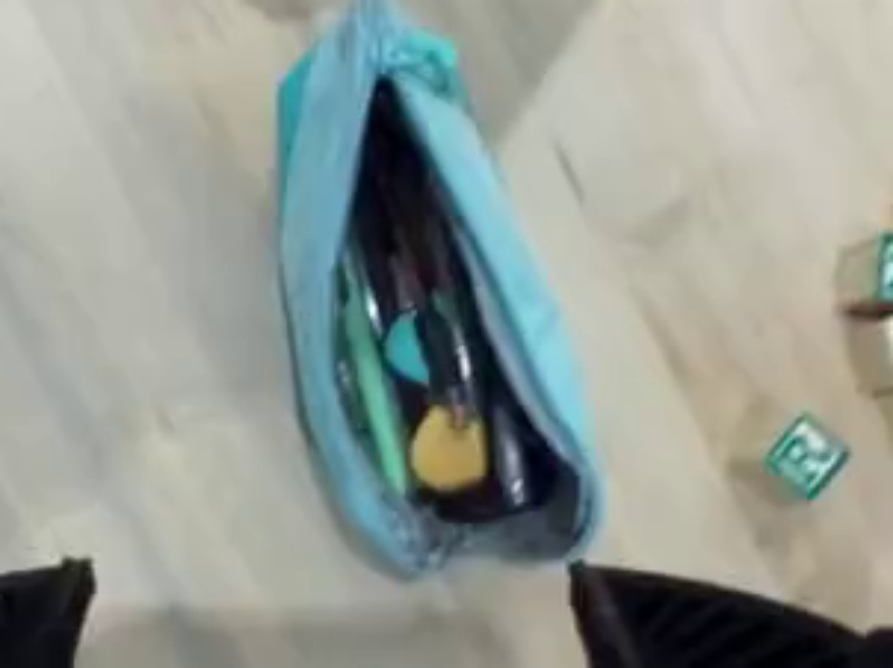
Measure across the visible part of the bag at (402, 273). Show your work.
True size ≈ 22.1 cm
Endpoints: (330, 34), (486, 552)
Size in the image = √((486 - 330)² + (552 - 34)²) = 541 px
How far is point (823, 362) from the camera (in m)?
0.496
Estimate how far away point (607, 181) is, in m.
0.485
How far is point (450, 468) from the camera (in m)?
0.443
